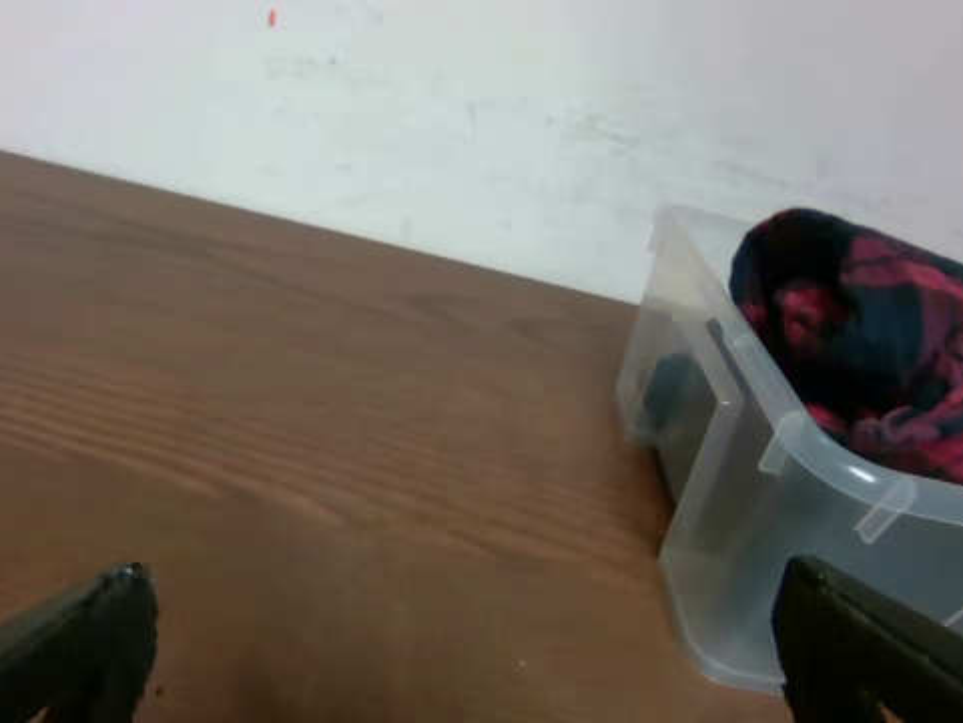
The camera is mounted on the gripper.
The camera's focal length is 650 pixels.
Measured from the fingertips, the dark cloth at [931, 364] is 22.9 centimeters away.
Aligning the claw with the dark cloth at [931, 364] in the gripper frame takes 17.6 centimeters right and 3.3 centimeters down.
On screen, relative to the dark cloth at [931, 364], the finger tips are lower.
